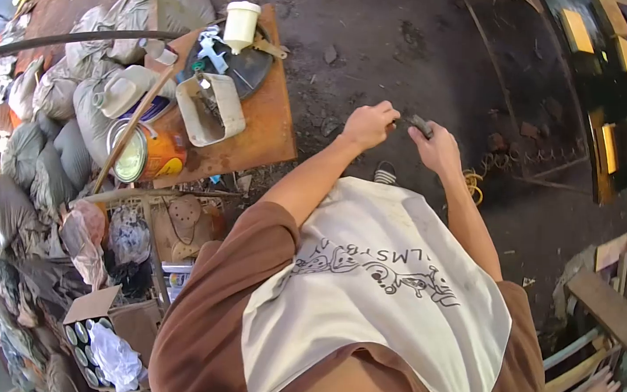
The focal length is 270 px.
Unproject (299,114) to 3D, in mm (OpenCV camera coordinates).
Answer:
(-82, -473, 1522)

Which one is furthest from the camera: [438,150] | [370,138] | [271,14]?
[271,14]

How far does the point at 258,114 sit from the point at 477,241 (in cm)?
64.6

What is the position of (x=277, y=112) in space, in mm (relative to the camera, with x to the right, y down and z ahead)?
(-102, -236, 737)

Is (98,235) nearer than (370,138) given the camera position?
No

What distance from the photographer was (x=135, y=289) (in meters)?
0.64

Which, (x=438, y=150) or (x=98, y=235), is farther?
(x=98, y=235)

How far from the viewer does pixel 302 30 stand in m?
1.47

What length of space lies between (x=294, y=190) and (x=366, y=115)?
213 mm

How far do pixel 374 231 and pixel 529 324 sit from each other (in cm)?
28.2

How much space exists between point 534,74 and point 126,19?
299.9cm

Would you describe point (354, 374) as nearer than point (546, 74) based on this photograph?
Yes

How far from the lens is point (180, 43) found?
73.9 centimetres

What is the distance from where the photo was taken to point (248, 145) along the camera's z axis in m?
0.76

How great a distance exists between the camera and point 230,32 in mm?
646

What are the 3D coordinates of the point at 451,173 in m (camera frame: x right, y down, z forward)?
(0.243, -0.037, 0.430)

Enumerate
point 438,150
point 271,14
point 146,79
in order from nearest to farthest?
point 438,150, point 146,79, point 271,14

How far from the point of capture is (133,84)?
22.69 inches

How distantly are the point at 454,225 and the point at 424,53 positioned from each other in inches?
54.18

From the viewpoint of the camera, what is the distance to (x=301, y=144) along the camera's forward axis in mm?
1525

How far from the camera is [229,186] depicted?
157.7 centimetres

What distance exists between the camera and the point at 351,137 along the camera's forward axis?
519 millimetres

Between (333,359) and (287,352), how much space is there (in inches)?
1.50
